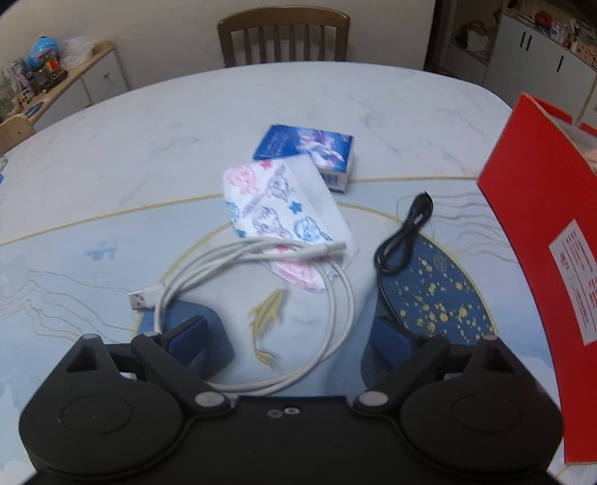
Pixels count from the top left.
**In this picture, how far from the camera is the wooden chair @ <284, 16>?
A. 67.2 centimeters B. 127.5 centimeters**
A.

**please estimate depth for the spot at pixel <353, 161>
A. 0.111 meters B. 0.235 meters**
B.

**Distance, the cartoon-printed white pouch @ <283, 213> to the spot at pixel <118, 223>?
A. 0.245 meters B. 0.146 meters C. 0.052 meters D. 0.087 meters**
B.

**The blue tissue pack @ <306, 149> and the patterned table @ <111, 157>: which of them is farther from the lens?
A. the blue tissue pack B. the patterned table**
B.

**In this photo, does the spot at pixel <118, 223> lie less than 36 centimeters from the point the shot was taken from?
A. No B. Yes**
B.

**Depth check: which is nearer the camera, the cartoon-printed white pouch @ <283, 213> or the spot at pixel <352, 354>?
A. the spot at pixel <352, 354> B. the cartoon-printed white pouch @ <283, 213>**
A.

